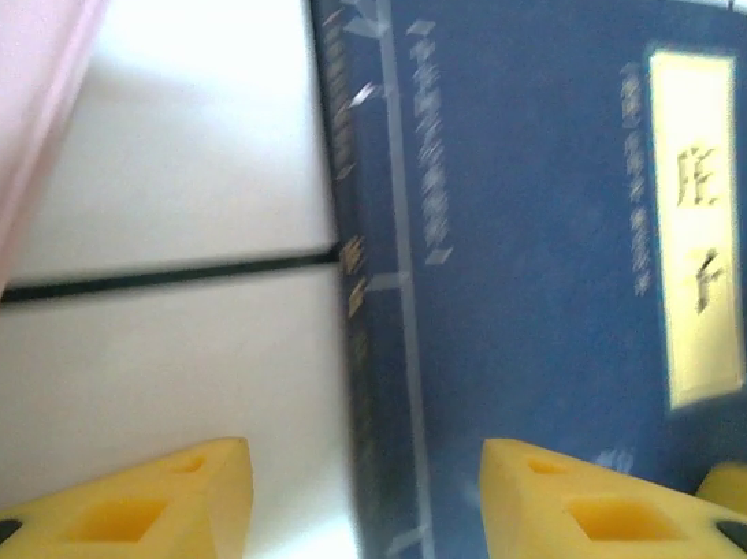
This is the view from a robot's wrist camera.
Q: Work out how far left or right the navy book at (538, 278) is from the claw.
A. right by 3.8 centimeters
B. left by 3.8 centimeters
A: A
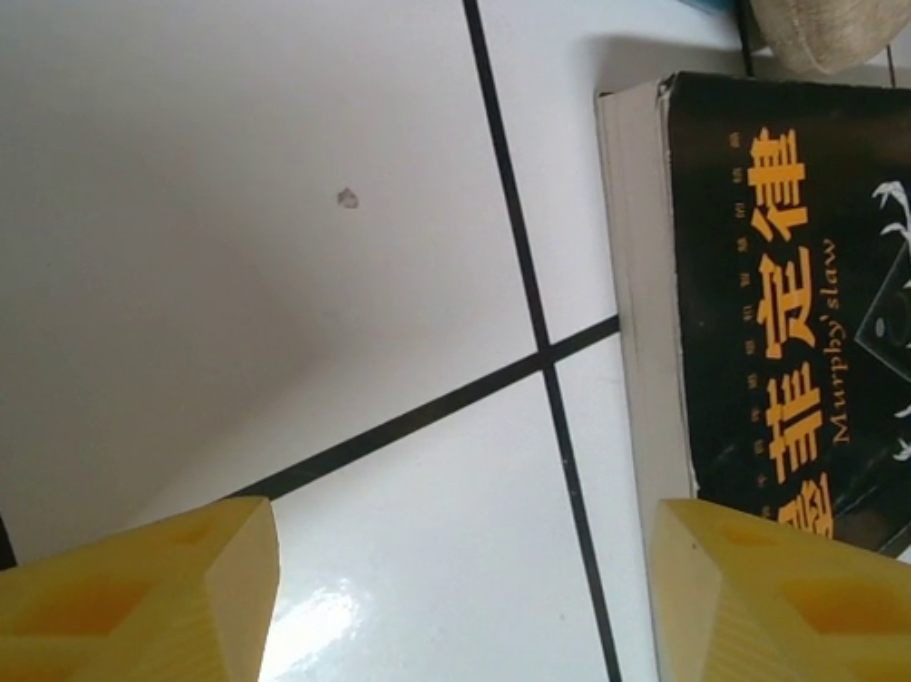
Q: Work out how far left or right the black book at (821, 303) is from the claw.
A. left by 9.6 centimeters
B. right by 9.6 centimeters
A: B
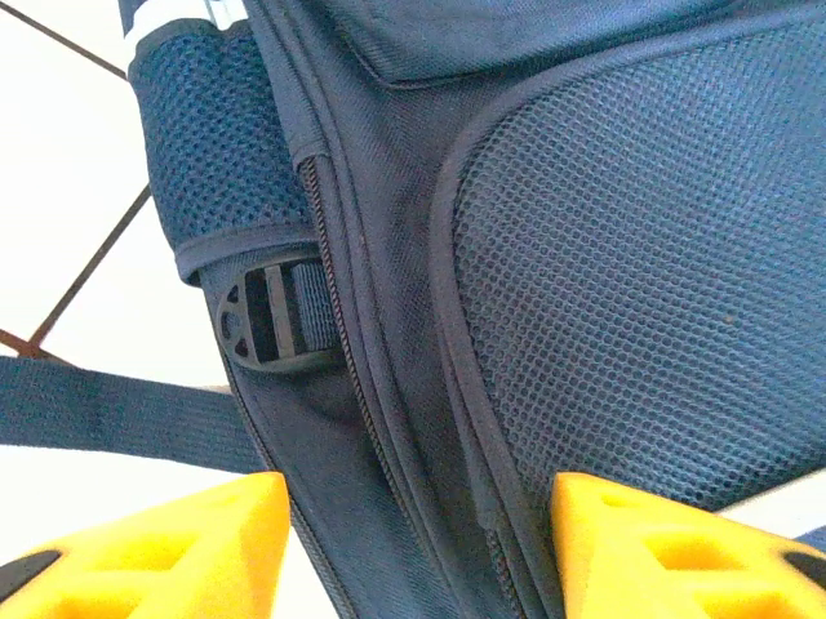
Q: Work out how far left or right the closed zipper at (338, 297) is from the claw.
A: Left by 1.7 centimeters
